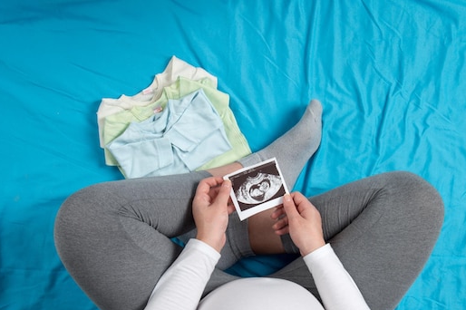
(1) With the gripper opened to 0.25m, will the ultrasound photo @ (257, 188) fit between the fingers?
A. Yes B. No
Solution: A
(2) Not the length, the width: how wide is the gray sock @ (293, 145)?
A. 0.15m B. 0.08m C. 0.04m
Solution: B
(3) Is the gray leggings @ (160, 213) or is the blue baby onesie @ (171, 139) the farther one from the camera?
A. the blue baby onesie B. the gray leggings
Solution: A
(4) Width of the folded clothes pile @ (171, 125) please.
A. 1.91m B. 0.30m C. 0.56m D. 1.03m
Solution: B
